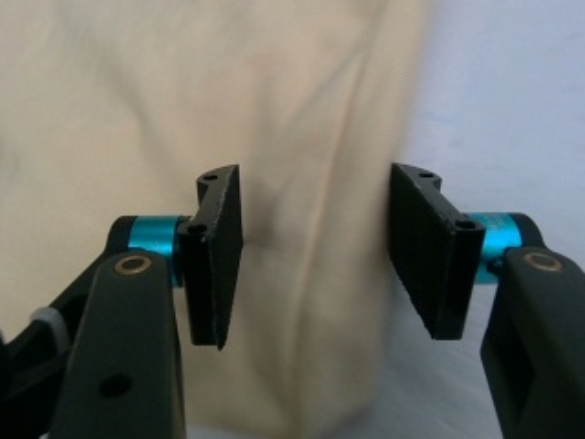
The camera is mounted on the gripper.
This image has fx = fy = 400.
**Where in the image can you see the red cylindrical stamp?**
This photo doesn't show any red cylindrical stamp.

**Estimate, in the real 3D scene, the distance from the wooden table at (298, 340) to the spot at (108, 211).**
I don't see a wooden table.

